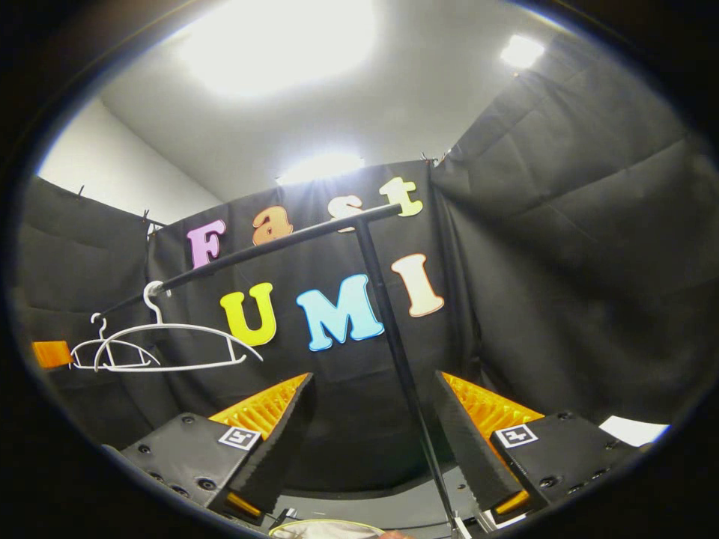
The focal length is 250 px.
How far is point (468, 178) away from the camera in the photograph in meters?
0.946

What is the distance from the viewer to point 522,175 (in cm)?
64.3

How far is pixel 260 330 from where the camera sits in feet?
3.318

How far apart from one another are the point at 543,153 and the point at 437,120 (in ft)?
8.246

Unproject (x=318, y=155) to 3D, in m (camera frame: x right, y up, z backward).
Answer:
(-0.549, 1.673, -2.755)

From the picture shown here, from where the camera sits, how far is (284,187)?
130.5 cm

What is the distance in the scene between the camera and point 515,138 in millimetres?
643

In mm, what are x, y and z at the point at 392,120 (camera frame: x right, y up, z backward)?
(357, 2016, -2310)

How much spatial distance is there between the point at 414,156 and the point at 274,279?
2.996 m

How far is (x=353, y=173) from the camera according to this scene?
1325 mm

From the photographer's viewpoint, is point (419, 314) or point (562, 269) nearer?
point (562, 269)

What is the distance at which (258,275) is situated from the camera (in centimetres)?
112.3

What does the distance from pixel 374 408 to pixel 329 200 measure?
117.9 centimetres

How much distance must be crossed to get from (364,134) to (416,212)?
208.2 centimetres

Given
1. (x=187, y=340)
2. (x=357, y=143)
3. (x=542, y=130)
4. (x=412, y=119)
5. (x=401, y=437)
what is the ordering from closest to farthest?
1. (x=542, y=130)
2. (x=401, y=437)
3. (x=187, y=340)
4. (x=412, y=119)
5. (x=357, y=143)

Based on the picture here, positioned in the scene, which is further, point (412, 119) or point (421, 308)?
point (412, 119)

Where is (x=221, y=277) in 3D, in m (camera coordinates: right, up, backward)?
(-0.734, -0.042, -1.121)

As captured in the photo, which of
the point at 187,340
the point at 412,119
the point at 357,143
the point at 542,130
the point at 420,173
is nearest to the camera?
the point at 542,130

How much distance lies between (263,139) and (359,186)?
186.7 cm

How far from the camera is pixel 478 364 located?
88.7cm

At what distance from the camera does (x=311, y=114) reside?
6.680 ft

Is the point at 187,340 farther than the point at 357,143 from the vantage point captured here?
No

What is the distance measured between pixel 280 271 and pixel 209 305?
44.4 cm
